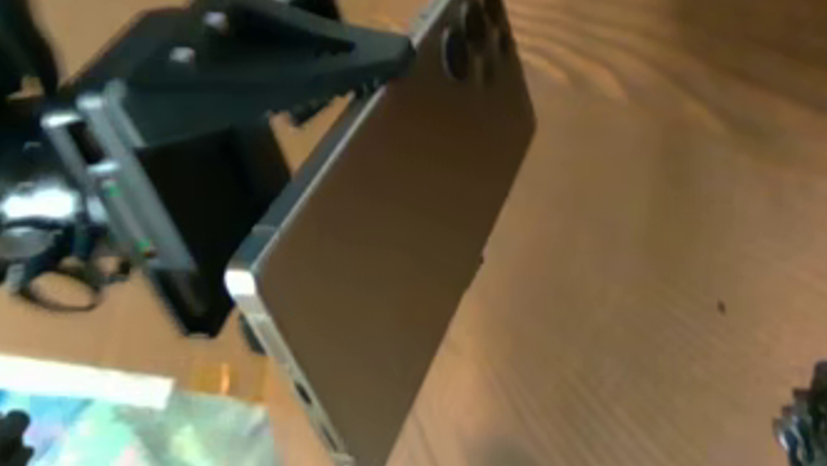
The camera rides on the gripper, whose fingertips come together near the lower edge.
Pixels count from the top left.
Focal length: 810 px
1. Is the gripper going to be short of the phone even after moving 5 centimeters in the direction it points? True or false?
true
